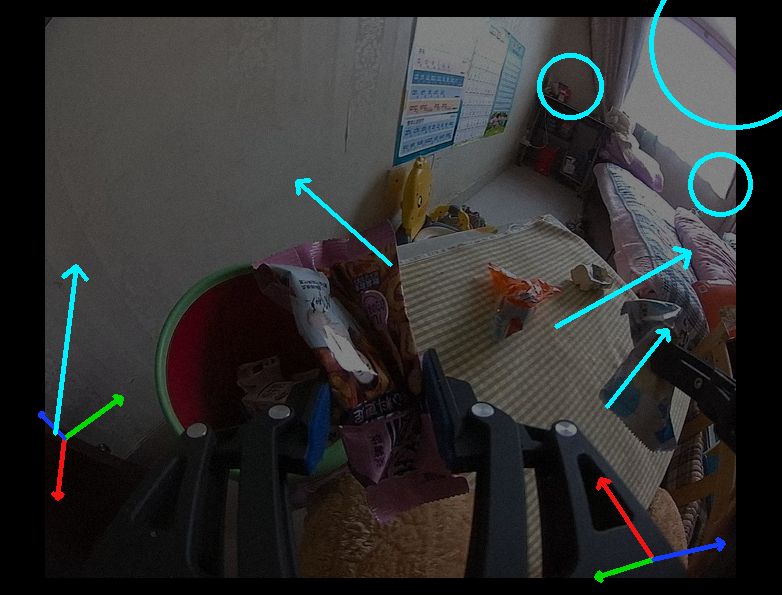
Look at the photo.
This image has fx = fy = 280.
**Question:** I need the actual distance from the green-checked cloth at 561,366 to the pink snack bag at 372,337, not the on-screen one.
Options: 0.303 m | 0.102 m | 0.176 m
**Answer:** 0.303 m

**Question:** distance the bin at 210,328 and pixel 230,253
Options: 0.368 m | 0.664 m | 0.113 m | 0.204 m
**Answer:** 0.204 m

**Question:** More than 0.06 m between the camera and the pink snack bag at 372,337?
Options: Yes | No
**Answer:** Yes

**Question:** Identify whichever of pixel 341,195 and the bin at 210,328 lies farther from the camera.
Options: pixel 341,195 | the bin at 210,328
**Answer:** pixel 341,195

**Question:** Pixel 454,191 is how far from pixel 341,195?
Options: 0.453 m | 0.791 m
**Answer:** 0.791 m

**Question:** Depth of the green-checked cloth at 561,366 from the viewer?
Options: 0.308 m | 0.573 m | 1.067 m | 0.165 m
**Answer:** 0.308 m

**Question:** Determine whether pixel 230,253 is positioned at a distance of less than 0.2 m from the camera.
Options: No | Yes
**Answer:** No

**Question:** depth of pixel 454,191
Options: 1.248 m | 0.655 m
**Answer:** 1.248 m

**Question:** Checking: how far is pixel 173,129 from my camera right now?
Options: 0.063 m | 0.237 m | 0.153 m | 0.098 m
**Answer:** 0.237 m

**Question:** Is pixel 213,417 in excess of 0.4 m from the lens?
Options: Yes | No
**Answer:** No

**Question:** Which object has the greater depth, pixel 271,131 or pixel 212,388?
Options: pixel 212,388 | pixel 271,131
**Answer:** pixel 271,131

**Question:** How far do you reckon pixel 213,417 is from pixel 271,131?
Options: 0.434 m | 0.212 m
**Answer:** 0.434 m

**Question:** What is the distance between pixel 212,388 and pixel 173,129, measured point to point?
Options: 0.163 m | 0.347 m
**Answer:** 0.347 m

